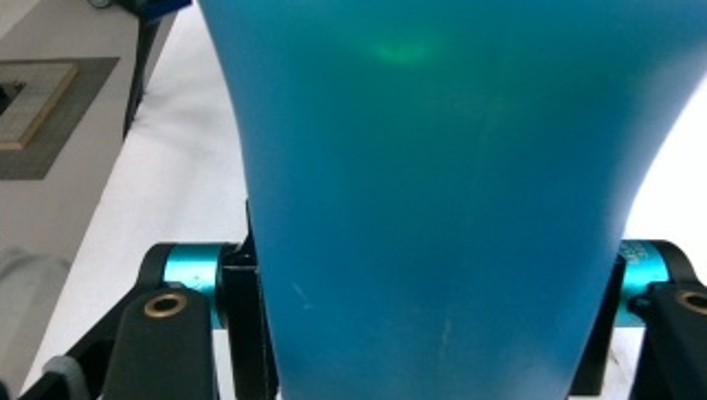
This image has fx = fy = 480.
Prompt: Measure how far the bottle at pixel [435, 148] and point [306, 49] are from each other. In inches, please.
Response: Straight line: 0.6 in.

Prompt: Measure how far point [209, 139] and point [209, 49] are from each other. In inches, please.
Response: Straight line: 4.9 in.

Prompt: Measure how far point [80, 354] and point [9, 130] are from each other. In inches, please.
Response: Straight line: 64.4 in.

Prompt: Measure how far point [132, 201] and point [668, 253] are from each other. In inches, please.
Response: Straight line: 10.9 in.

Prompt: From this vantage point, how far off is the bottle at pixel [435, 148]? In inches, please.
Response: Looks like 1.8 in.

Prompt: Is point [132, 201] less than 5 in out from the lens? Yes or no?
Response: No

